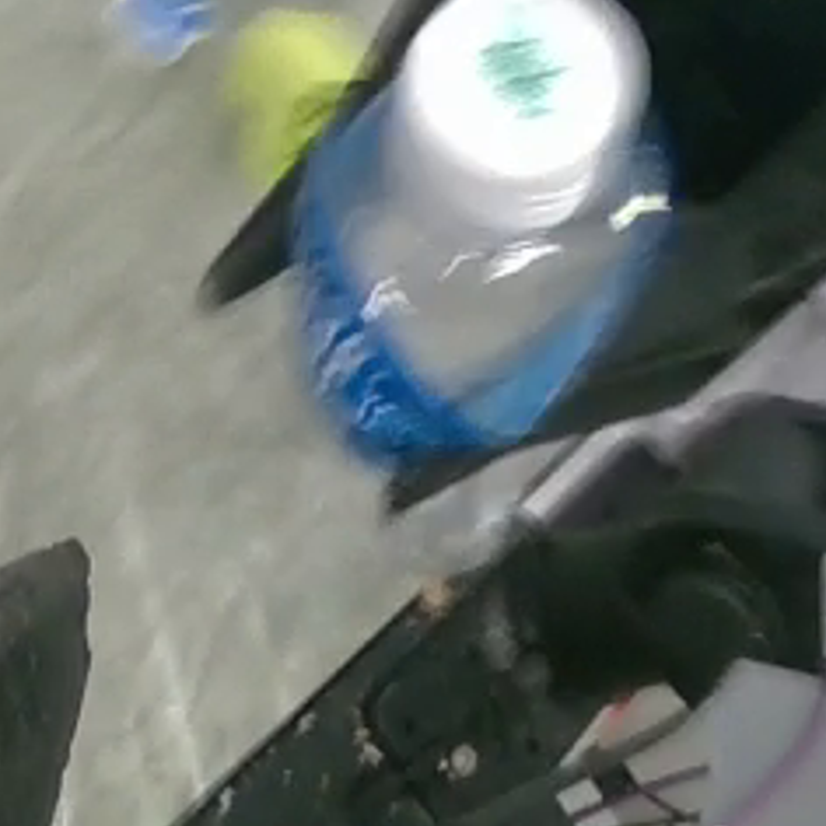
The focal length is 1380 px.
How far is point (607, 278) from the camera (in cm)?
21.8
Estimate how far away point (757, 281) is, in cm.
22.4
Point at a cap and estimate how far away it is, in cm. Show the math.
Position in the image: (519, 103)
Edge pixels: (417, 32), (616, 157)
Size in pixels = √((616 - 417)² + (157 - 32)²) = 235 px
Real size ≈ 3.1 cm
Depth = focal length × real size / size in pixels = 1380 × 3.1 / 235 = 18.2 cm
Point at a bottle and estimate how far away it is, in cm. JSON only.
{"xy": [488, 208], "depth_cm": 18.9}
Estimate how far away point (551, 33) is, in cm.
18.4
